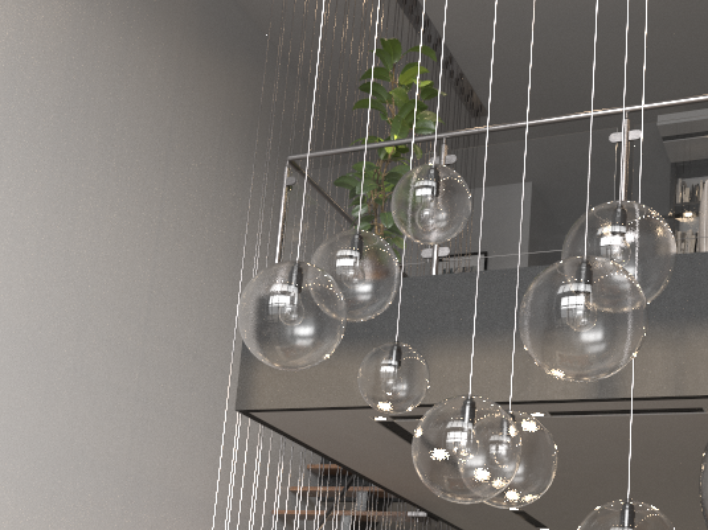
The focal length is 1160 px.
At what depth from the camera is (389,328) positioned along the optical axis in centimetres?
526

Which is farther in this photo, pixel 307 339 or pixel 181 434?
pixel 181 434

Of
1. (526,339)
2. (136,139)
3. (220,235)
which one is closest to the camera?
(526,339)

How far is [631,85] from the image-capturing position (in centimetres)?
891

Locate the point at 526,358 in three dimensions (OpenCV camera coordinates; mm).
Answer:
(725, 400, 4935)

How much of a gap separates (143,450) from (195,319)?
1025 mm

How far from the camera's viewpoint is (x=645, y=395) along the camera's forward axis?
4673mm

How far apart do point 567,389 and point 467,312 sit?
58 cm

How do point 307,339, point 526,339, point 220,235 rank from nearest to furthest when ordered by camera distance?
point 526,339 → point 307,339 → point 220,235

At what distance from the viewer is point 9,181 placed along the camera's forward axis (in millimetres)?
5915

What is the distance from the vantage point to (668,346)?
4711mm

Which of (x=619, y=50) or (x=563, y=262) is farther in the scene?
(x=619, y=50)

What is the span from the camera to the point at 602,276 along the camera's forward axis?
2150 millimetres

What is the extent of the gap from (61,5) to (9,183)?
1.13 meters

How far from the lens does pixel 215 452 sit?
748 centimetres

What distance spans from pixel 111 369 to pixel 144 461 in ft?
2.04

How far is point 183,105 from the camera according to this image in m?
7.52

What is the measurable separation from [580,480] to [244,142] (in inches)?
135

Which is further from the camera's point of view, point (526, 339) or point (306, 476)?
point (306, 476)

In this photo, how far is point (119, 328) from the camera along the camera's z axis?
6644 millimetres

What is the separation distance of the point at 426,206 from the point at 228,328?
5.49 meters

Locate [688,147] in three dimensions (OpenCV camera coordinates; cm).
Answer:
(140, -48, 509)

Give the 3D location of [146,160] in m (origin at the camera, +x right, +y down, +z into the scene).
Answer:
(-1.25, -0.61, 7.07)
